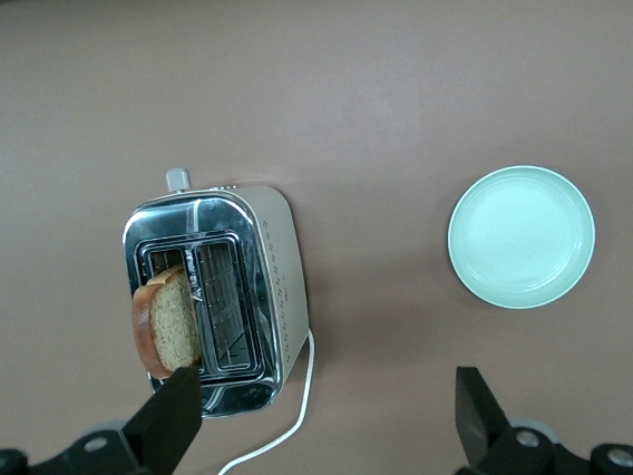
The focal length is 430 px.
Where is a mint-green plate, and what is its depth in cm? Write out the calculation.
Position in the image: (522, 229)
Edge pixels: (448, 237), (594, 237)
Size in the image = 594 − 448 = 146 px
Actual size ≈ 19.9 cm
Distance from the camera = focal length × actual size / size in the image = 430 × 19.9 / 146 = 58.6 cm
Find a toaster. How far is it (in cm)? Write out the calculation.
Position in the image: (232, 235)
Edge pixels: (201, 190), (238, 413)
Size in the image = √((238 − 201)² + (413 − 190)²) = 226 px
Actual size ≈ 24.5 cm
Distance from the camera = focal length × actual size / size in the image = 430 × 24.5 / 226 = 46.6 cm
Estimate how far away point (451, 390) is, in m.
0.641
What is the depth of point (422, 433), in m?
0.652
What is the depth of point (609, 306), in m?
0.613
